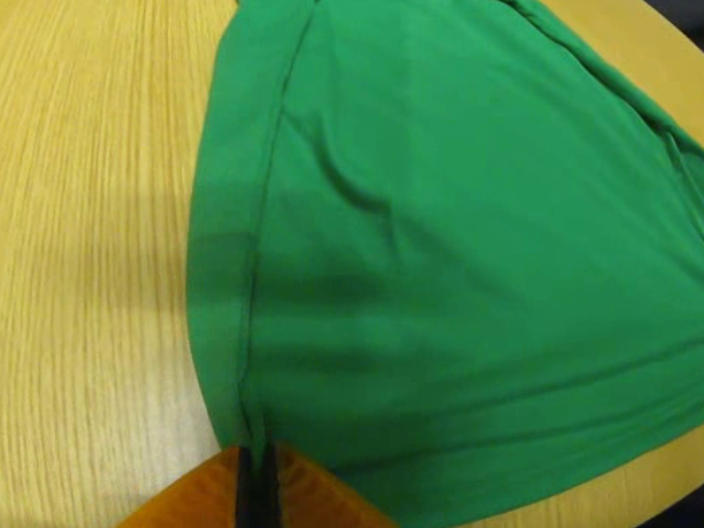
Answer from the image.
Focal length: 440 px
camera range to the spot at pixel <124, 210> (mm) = 145
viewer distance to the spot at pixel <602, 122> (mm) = 221
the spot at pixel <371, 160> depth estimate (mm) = 169
